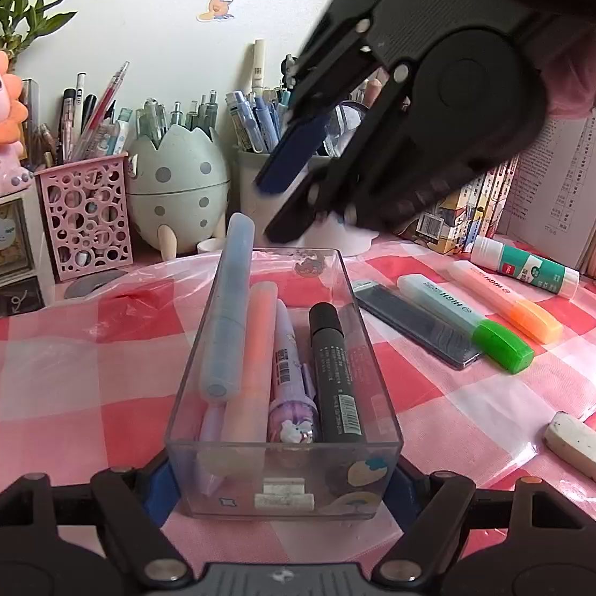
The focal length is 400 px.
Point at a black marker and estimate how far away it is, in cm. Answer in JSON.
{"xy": [336, 404], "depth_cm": 16.3}
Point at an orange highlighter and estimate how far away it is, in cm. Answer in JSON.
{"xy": [524, 314], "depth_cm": 26.1}
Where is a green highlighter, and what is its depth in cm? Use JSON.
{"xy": [507, 348], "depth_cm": 22.0}
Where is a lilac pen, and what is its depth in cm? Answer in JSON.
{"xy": [292, 418], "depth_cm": 15.5}
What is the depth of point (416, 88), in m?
0.101
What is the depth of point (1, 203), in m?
0.175
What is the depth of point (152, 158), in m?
0.276
